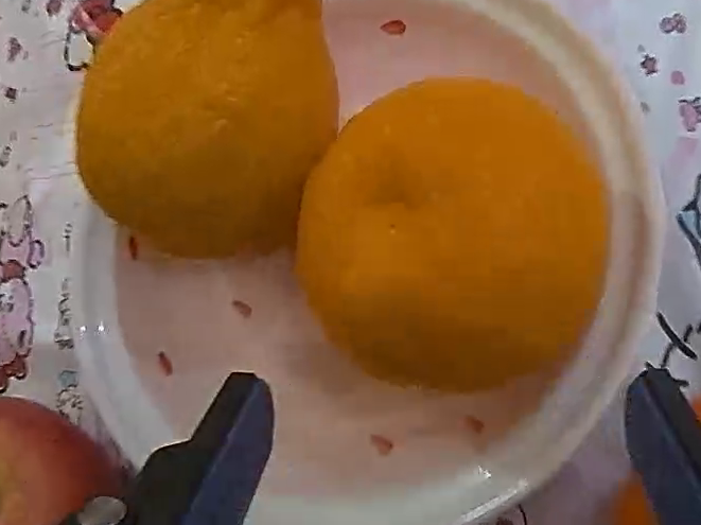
Hey, how wide's the round orange?
Answer:
77 millimetres.
Could you estimate how far the white plate is from the camera?
Answer:
178 millimetres.
distance the round orange seen at (454, 233) and the white plate seen at (634, 190)
Answer:
64 millimetres.
distance camera the round orange
Answer:
141 millimetres.
